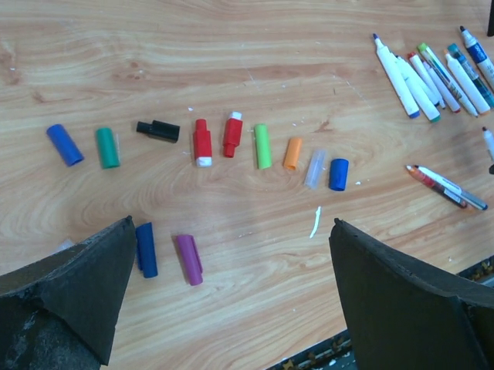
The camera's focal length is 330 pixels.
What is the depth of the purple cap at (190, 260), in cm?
26.5
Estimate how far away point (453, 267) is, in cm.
40.2
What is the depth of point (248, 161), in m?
0.31
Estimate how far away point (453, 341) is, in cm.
6.6
